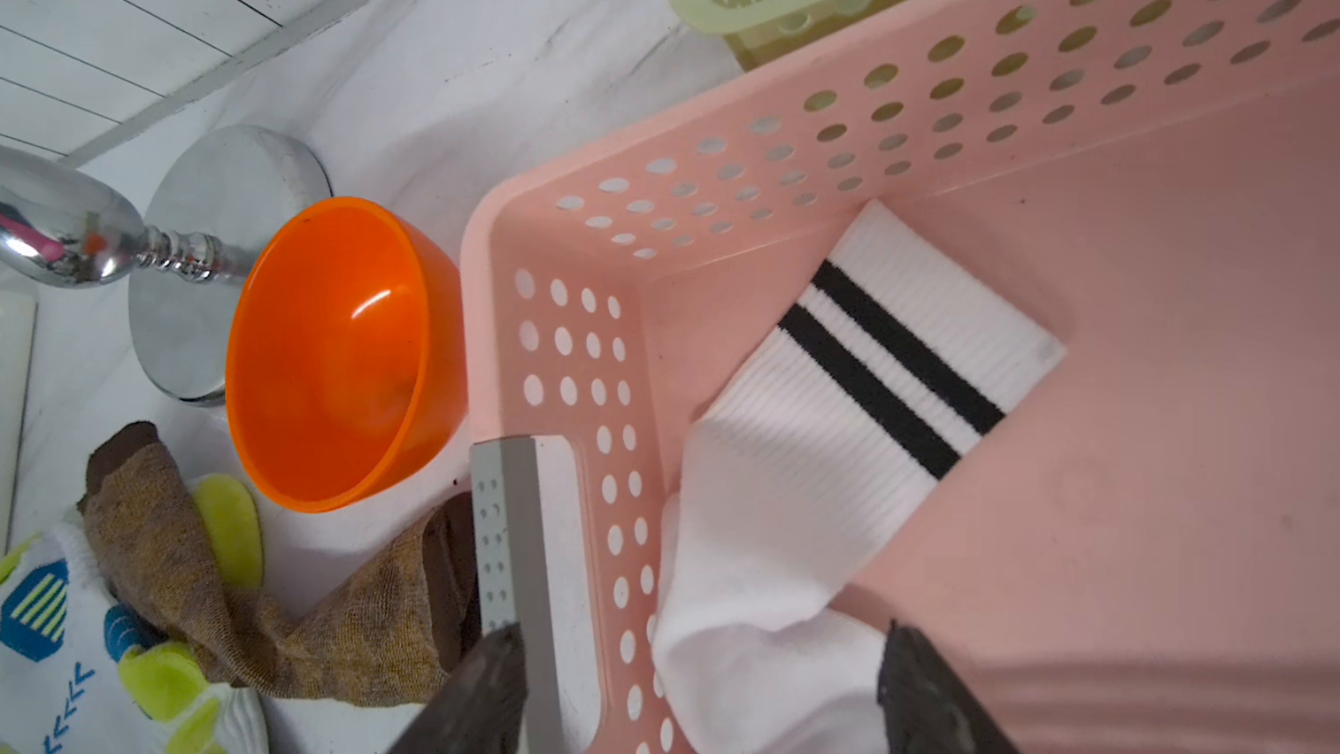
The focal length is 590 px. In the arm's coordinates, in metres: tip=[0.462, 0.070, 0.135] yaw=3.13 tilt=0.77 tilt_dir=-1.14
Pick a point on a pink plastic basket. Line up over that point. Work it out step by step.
Pink plastic basket: at (1224, 121)
Going straight down, the gripper lands at: (807, 580)
Error right in the image: about 0.119 m
Error up in the image: about 0.119 m
Image right, in the arm's axes = (cos(yaw), sin(yaw)) = (cos(3.13), sin(3.13)) = (-1.000, 0.012)
Image up, in the arm's axes = (-sin(yaw), cos(yaw)) = (-0.012, -1.000)
Move = error right * image right + error up * image up = 0.119 * (-1.000, 0.012) + 0.119 * (-0.012, -1.000) = (-0.120, -0.118) m
New position = tip + move = (0.462, 0.070) + (-0.120, -0.118) = (0.342, -0.048) m
Length of the move = sqrt((-0.120)^2 + (-0.118)^2) = 0.168 m
Lined up already (within 0.02 m)? 0.168 >= 0.02, so no
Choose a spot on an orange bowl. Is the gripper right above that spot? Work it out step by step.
Orange bowl: at (345, 373)
Going straight down, the gripper lands at: (807, 580)
Error right in the image: about -0.207 m
Error up in the image: about 0.063 m
Image right, in the arm's axes = (cos(yaw), sin(yaw)) = (cos(3.13), sin(3.13)) = (-1.000, 0.012)
Image up, in the arm's axes = (-sin(yaw), cos(yaw)) = (-0.012, -1.000)
Move = error right * image right + error up * image up = -0.207 * (-1.000, 0.012) + 0.063 * (-0.012, -1.000) = (0.206, -0.065) m
New position = tip + move = (0.462, 0.070) + (0.206, -0.065) = (0.668, 0.005) m
Length of the move = sqrt(0.206^2 + (-0.065)^2) = 0.216 m
Lined up (within 0.02 m)? 0.216 >= 0.02, so no
